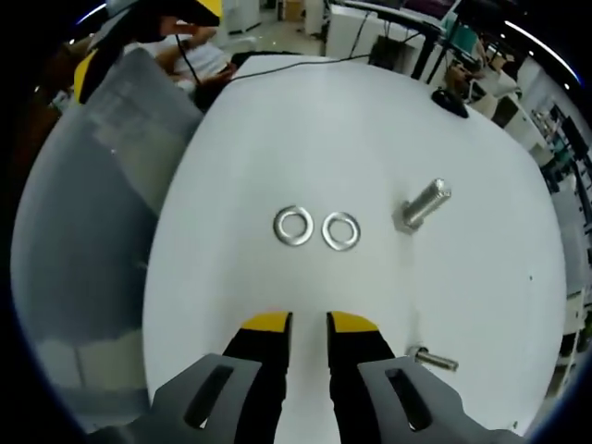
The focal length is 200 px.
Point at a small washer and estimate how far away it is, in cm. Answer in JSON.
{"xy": [339, 245], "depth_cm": 16.7}
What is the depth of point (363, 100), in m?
0.25
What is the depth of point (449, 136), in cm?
24.3
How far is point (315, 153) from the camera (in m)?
0.20
